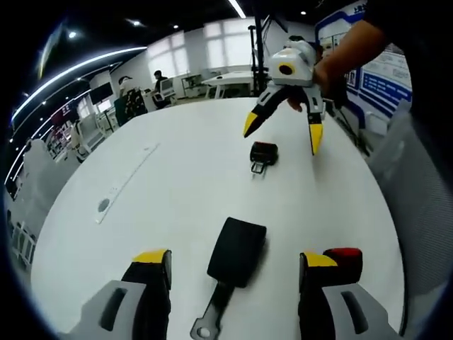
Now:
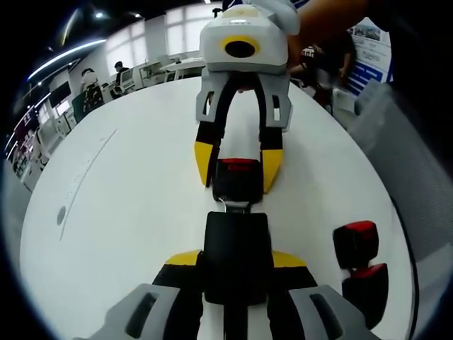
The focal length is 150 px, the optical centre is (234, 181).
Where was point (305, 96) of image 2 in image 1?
[333, 124]
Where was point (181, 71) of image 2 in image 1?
[222, 86]
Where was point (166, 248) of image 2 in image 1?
[193, 242]
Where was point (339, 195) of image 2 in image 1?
[340, 221]
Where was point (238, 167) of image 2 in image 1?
moved
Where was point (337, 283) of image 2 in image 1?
hidden
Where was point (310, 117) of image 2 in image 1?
[332, 146]
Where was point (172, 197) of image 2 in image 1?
[204, 206]
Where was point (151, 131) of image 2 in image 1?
[192, 149]
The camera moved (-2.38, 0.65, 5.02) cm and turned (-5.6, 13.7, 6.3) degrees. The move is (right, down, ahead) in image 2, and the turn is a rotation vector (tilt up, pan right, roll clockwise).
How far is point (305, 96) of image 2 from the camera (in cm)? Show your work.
Same point in image 1: (333, 124)
Lens distortion: too large to triangulate
Depth by eye ~ 39.7 cm
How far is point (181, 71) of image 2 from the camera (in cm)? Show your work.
Same point in image 1: (222, 86)
Lens distortion: too large to triangulate
Depth by eye ~ 168.6 cm
